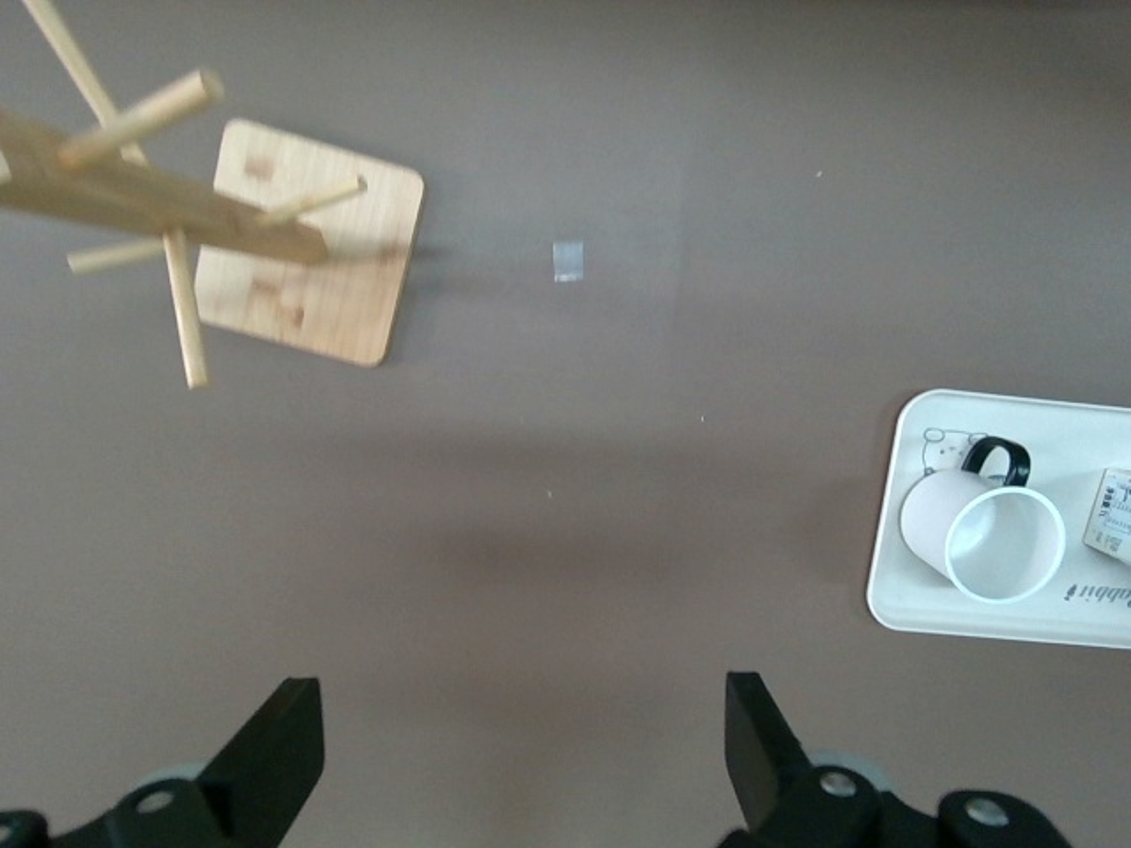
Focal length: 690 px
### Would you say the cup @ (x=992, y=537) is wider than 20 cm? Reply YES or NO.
NO

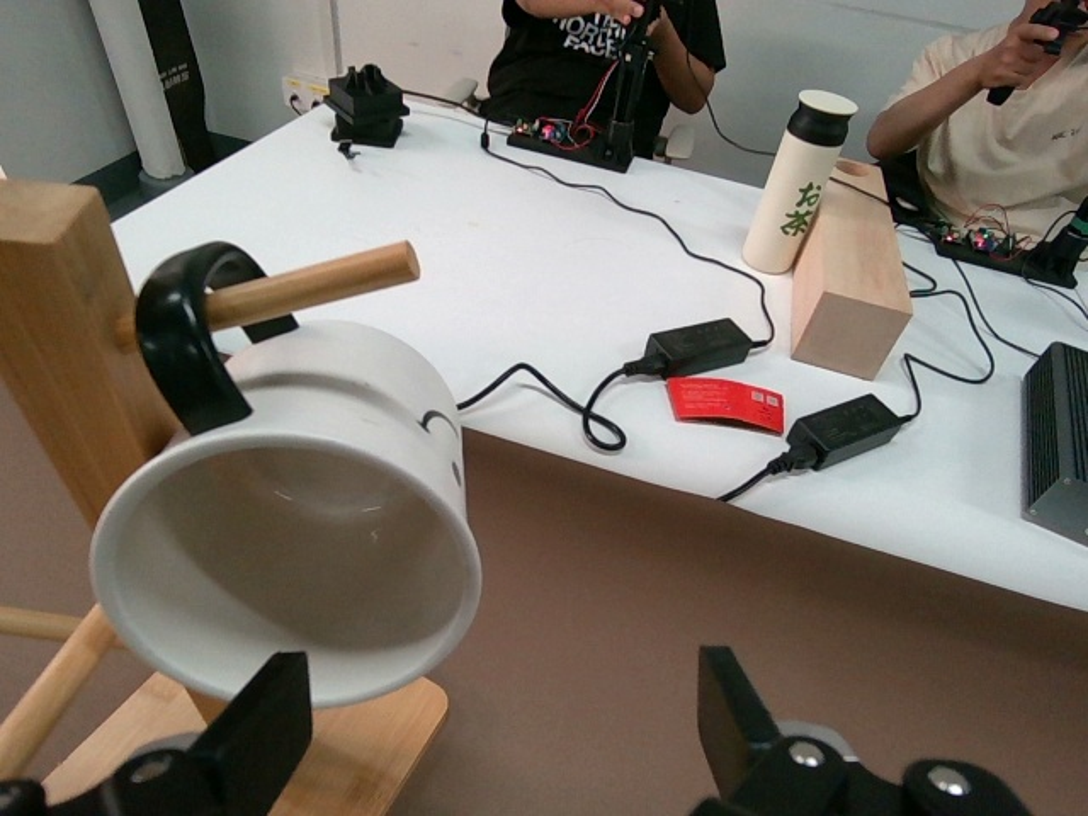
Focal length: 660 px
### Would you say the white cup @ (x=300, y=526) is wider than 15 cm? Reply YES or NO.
NO

